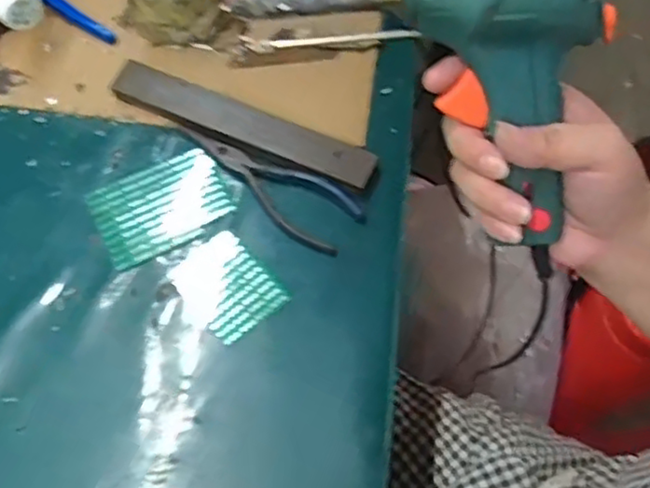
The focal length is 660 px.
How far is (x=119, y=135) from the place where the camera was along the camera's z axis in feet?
1.67

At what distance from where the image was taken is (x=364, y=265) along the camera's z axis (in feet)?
1.50

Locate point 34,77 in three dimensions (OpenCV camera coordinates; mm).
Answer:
(-232, -132, 528)

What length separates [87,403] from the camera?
42.0 centimetres

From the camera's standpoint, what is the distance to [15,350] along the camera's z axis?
43.6 cm

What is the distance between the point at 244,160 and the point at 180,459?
0.705ft

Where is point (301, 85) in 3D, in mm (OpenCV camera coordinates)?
(-19, -127, 527)

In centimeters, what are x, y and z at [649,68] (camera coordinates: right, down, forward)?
(74.8, -40.4, 150.4)

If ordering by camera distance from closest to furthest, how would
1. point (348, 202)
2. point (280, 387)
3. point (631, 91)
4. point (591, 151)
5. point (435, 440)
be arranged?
point (591, 151)
point (280, 387)
point (348, 202)
point (435, 440)
point (631, 91)

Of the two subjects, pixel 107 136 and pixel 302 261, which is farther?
pixel 107 136

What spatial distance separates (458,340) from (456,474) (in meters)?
0.35

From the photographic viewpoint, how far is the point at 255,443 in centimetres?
40.6

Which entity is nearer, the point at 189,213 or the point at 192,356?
the point at 192,356

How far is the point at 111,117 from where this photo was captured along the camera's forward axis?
51.3 centimetres

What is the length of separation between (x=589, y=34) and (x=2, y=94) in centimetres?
43.6

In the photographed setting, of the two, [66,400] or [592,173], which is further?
[66,400]

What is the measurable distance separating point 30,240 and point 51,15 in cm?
20.1

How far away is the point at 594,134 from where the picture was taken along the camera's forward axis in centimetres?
31.5

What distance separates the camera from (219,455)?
15.88 inches

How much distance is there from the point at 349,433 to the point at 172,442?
0.360 feet

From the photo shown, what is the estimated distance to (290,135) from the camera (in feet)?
1.60

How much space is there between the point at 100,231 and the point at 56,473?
0.17m

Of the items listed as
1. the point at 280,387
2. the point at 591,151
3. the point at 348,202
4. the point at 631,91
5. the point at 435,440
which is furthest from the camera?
the point at 631,91
